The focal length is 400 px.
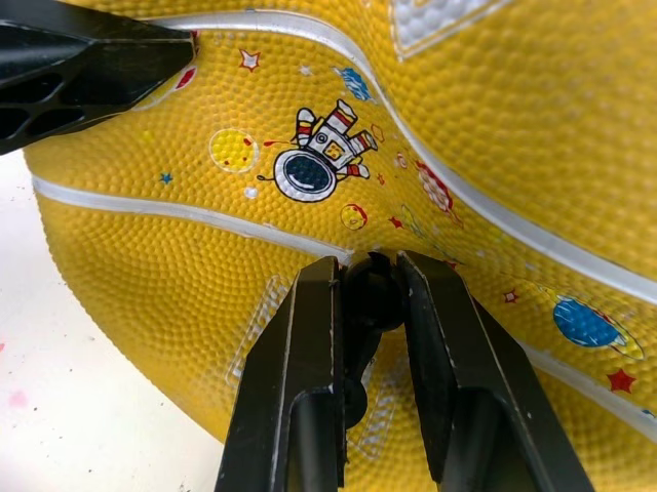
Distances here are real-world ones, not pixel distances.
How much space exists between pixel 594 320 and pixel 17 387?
199 millimetres

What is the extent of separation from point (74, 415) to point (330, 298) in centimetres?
14.0

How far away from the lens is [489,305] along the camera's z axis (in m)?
0.089

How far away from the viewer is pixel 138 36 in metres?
0.077

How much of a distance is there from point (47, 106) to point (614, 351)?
0.397ft

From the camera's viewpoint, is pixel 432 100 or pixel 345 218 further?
pixel 345 218

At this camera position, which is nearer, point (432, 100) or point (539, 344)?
point (432, 100)

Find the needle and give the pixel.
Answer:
(371,293)

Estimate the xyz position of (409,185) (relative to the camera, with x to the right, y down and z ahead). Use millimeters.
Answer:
(16, -12, 83)

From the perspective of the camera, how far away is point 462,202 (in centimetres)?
6.7

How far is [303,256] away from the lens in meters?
0.108

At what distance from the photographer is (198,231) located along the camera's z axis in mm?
104

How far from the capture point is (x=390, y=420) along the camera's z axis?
9.4cm

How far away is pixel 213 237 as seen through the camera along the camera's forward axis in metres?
0.105

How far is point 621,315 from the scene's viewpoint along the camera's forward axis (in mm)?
71

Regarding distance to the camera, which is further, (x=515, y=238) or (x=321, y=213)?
(x=321, y=213)

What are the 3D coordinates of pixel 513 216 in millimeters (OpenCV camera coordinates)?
(29, -4, 63)

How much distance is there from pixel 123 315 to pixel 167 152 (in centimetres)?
4.2
